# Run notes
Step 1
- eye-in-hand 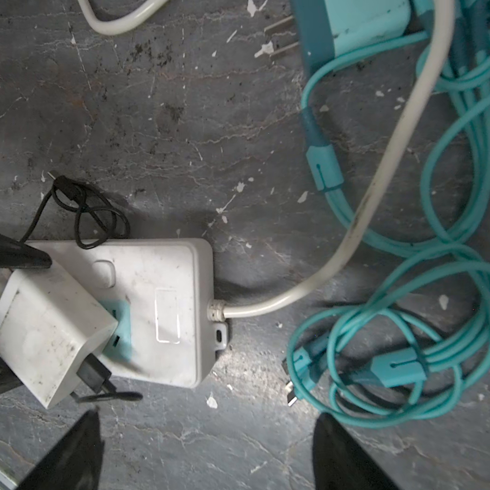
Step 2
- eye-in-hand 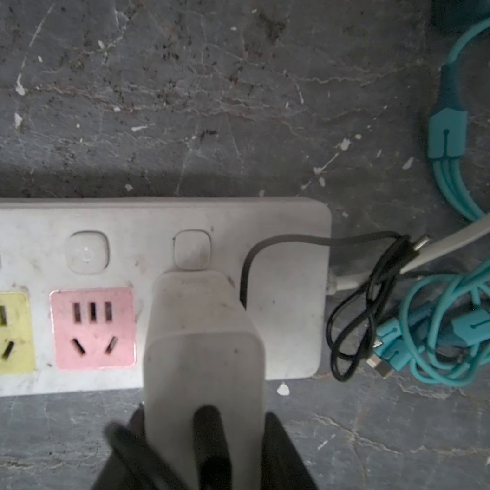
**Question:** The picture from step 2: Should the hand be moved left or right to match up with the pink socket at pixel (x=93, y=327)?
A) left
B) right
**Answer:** A

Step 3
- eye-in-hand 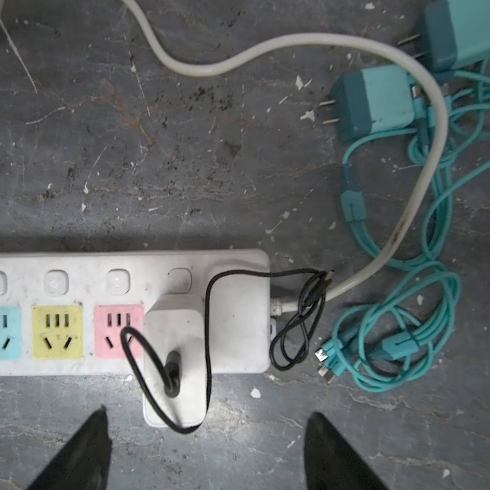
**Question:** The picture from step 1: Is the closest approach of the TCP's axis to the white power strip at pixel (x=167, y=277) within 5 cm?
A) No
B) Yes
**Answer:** B

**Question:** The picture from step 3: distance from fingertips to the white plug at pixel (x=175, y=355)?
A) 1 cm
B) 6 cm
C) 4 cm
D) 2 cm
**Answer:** B

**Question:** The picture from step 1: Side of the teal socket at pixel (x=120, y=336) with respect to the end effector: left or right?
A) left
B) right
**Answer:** A

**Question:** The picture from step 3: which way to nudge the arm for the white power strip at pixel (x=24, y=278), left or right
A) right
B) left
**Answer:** B

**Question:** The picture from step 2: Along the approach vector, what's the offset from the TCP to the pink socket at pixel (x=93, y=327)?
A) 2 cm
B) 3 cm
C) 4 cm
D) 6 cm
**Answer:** C

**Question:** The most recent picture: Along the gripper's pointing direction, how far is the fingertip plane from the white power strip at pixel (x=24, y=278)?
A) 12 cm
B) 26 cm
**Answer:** A

